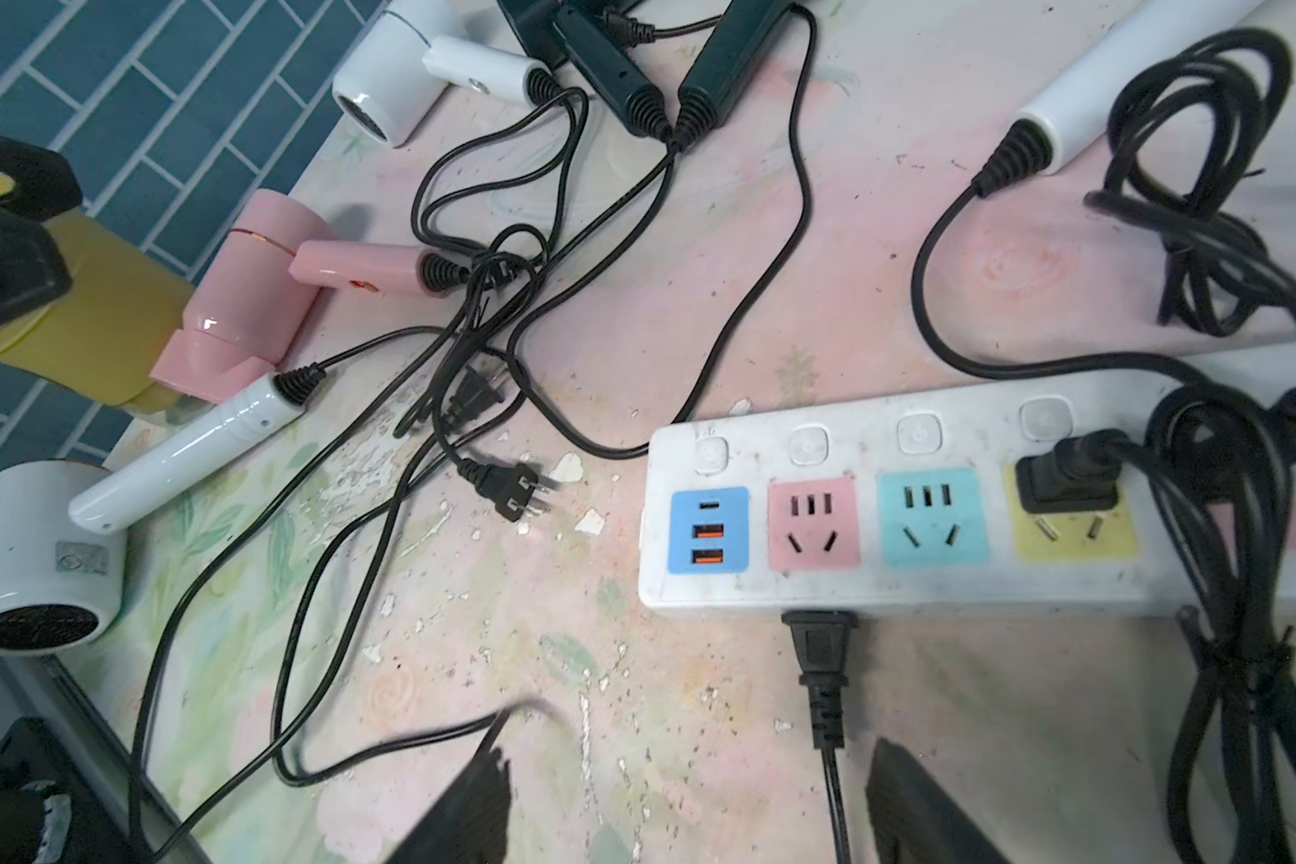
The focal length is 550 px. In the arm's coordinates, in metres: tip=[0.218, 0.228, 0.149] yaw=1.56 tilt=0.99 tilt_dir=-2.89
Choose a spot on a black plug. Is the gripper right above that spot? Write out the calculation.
Black plug: pixel (821, 630)
Spot straight below the gripper: (807, 764)
Error right in the picture: about 0.014 m
Error up in the picture: about 0.040 m
Picture right, in the arm's axes = (cos(yaw), sin(yaw)) = (cos(1.56), sin(1.56)) = (0.011, 1.000)
Picture up, in the arm's axes = (-sin(yaw), cos(yaw)) = (-1.000, 0.011)
Move = error right * picture right + error up * picture up = 0.014 * (0.011, 1.000) + 0.040 * (-1.000, 0.011) = (-0.040, 0.014) m
Target = tip + move = (0.218, 0.228) + (-0.040, 0.014) = (0.178, 0.242) m
Length of the move = sqrt((-0.040)^2 + 0.014^2) = 0.042 m
Lined up (within 0.02 m)? 0.042 >= 0.02, so no
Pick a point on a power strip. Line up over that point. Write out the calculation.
Power strip: pixel (854, 507)
Spot straight below the gripper: (807, 764)
Error right in the picture: about 0.031 m
Error up in the picture: about 0.081 m
Picture right, in the arm's axes = (cos(yaw), sin(yaw)) = (cos(1.56), sin(1.56)) = (0.011, 1.000)
Picture up, in the arm's axes = (-sin(yaw), cos(yaw)) = (-1.000, 0.011)
Move = error right * picture right + error up * picture up = 0.031 * (0.011, 1.000) + 0.081 * (-1.000, 0.011) = (-0.081, 0.032) m
Target = tip + move = (0.218, 0.228) + (-0.081, 0.032) = (0.137, 0.260) m
Length of the move = sqrt((-0.081)^2 + 0.032^2) = 0.087 m
Already lined up (within 0.02 m)? 0.087 >= 0.02, so no
